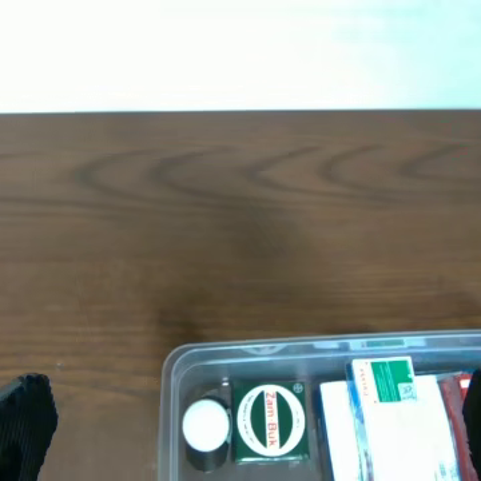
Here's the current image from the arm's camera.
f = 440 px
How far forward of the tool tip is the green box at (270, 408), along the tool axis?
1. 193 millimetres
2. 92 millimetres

1

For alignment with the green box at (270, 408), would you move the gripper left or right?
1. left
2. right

2

